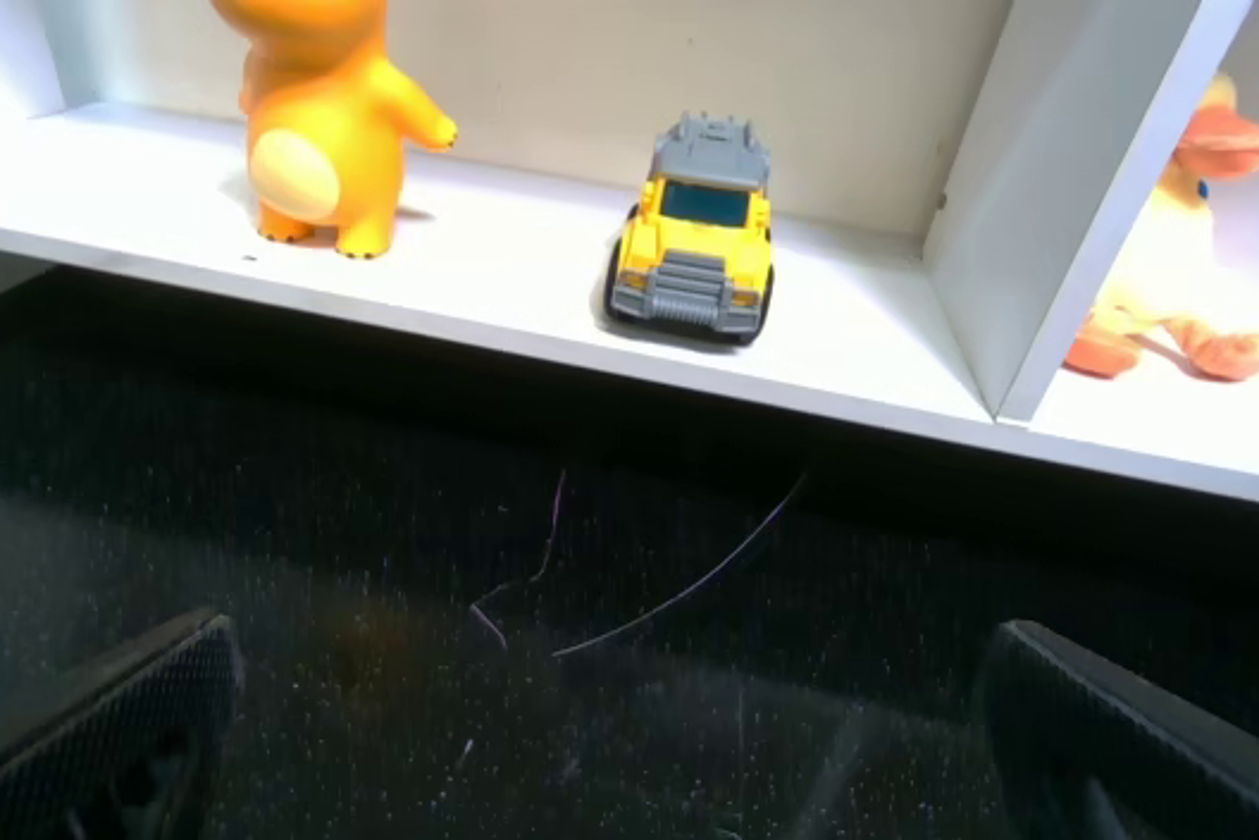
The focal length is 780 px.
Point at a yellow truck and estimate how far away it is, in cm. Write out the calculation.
Pixel: (699, 227)
Endpoints: (629, 210), (772, 239)
Size in the image = sqrt((772 - 629)^2 + (239 - 210)^2) = 146 px
Real size ≈ 5.5 cm
Distance from the camera = focal length * real size / size in the image = 780 * 5.5 / 146 = 29.4 cm
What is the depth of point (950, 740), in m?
0.28
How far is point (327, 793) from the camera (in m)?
0.24
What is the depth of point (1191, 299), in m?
0.32
